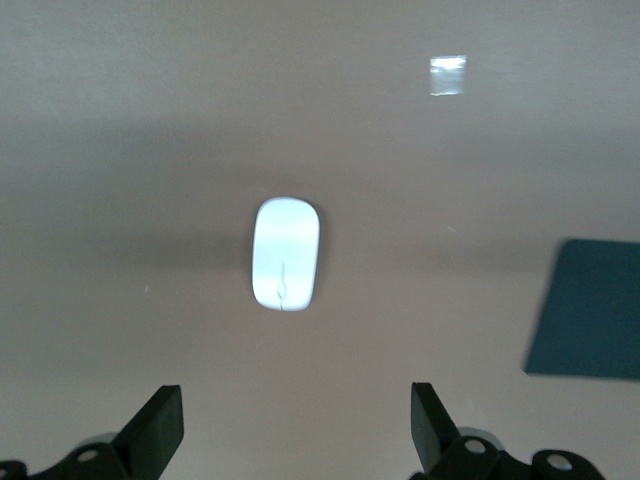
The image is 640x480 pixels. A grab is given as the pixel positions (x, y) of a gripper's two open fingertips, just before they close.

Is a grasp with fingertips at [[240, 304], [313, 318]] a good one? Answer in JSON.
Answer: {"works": false, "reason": "slips"}

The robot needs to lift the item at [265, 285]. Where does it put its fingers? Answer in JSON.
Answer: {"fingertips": [[243, 253], [327, 261]]}

